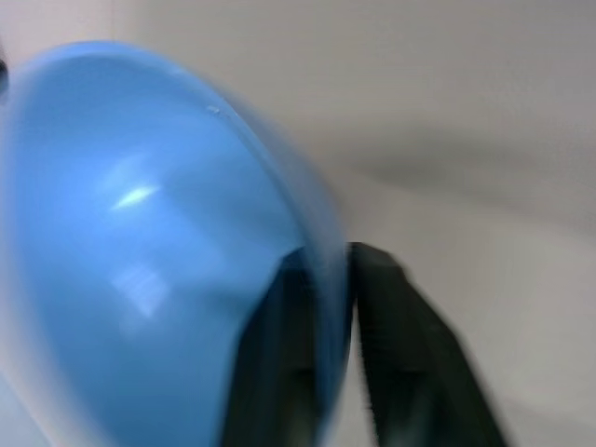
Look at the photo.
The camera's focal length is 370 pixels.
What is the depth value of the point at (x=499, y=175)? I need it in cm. Roughly 11.0 centimeters.
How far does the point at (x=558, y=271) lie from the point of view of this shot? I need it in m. Roughly 0.104 meters.
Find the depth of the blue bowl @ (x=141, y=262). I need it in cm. Roughly 15.9 centimeters.
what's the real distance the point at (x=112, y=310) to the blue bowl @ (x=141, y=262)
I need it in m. Roughly 0.023 meters.
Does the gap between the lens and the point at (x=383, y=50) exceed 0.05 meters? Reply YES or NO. YES.
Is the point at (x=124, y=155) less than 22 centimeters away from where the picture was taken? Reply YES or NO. YES.
